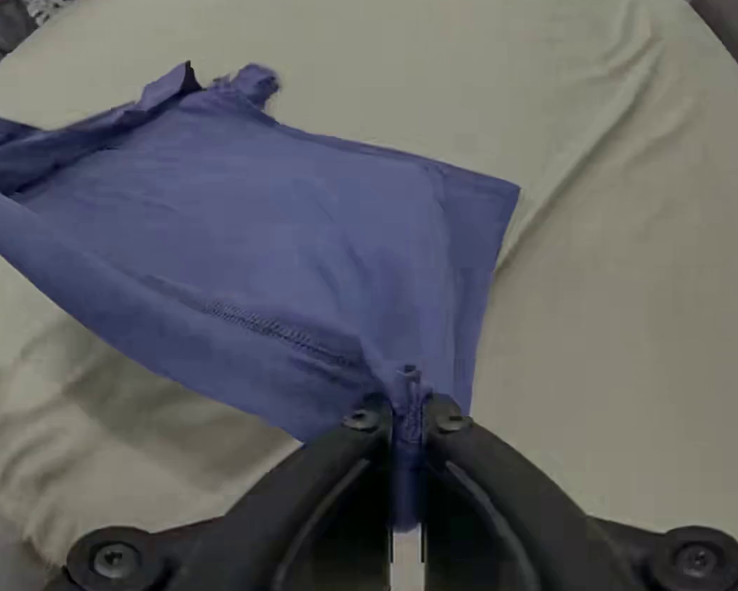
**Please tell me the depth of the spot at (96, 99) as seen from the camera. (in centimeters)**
55.9 cm.

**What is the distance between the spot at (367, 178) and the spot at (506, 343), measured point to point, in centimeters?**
21.0 cm.

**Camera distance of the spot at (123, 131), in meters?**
0.458 m.

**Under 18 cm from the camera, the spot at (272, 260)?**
No.

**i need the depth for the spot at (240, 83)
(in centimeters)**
50.6 cm.

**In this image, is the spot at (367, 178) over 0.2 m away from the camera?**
Yes.

